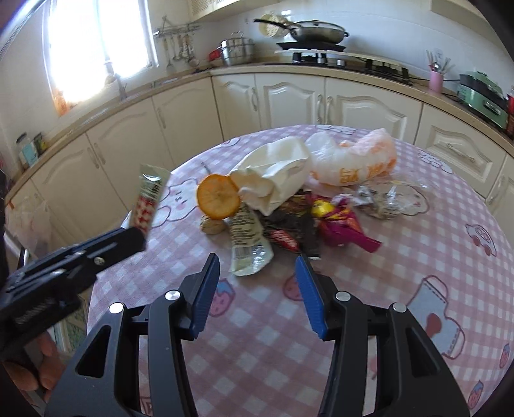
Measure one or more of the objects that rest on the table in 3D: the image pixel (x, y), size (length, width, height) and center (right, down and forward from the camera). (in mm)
- walnut: [208, 225], [23, 12, 15], [-40, 16, 184] mm

